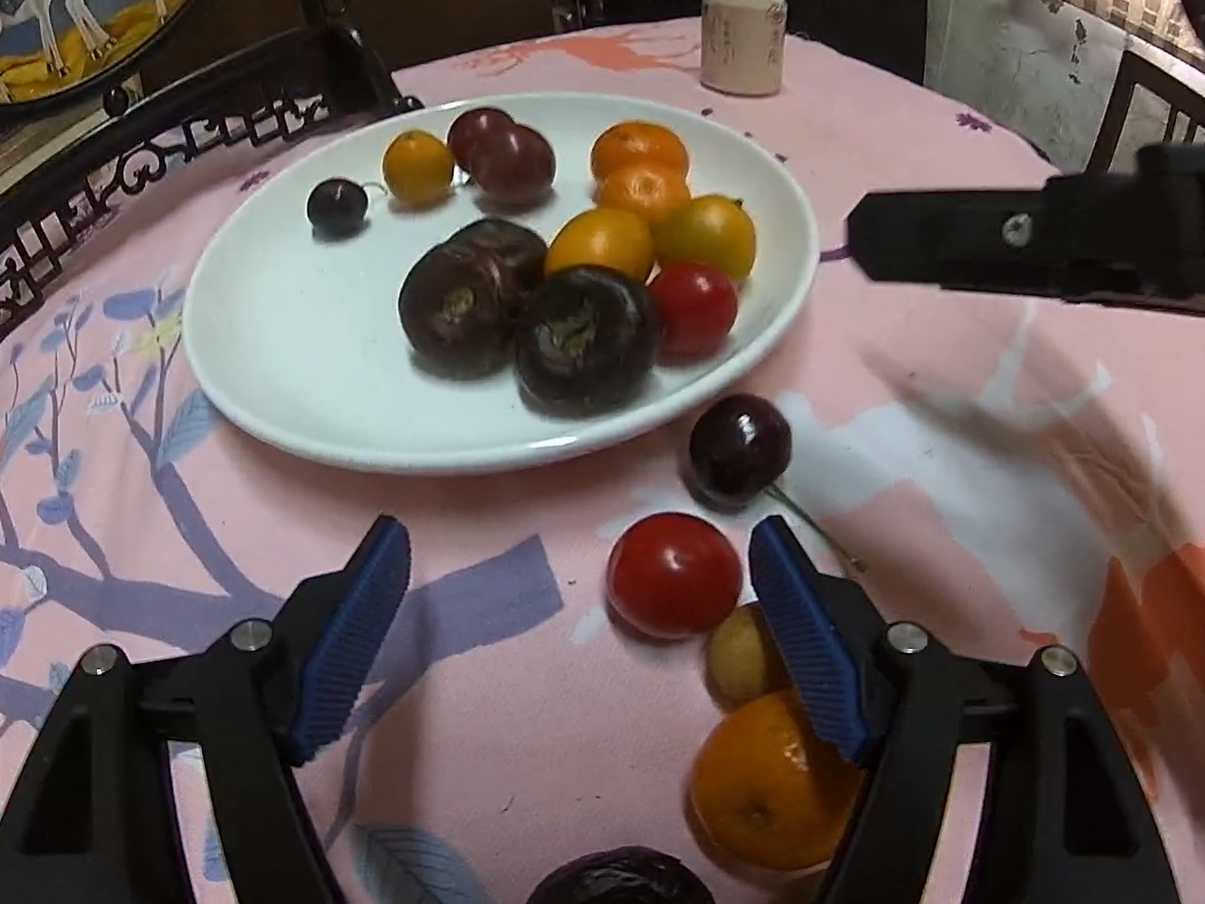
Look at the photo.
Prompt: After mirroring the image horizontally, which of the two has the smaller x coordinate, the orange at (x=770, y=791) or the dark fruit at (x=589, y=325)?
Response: The orange

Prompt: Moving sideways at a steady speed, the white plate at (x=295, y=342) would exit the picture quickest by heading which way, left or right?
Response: Left

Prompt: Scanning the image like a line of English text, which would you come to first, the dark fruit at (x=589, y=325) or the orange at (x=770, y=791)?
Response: The dark fruit

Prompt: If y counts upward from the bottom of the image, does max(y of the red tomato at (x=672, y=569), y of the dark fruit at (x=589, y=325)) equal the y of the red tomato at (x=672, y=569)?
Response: No

